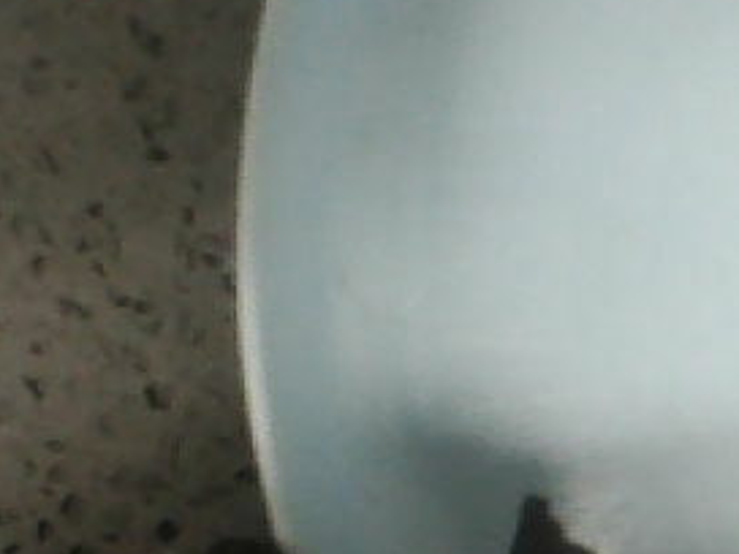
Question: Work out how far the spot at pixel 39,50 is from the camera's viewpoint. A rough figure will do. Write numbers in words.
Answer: thirteen centimetres

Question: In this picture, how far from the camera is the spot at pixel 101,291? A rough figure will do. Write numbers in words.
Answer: thirteen centimetres

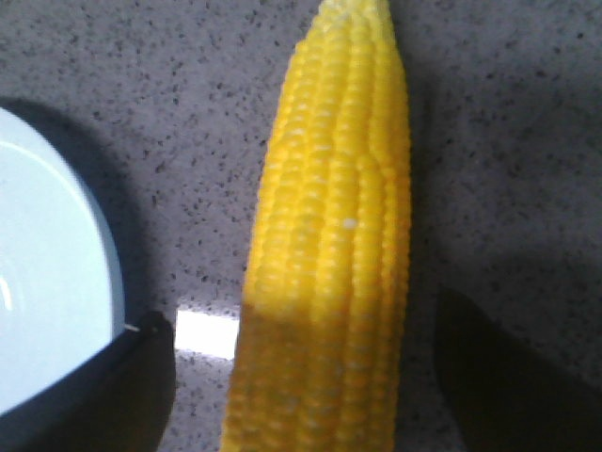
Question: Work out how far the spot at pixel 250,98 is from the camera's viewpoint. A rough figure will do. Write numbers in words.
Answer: eighteen centimetres

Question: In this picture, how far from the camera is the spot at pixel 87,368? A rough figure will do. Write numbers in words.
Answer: nine centimetres

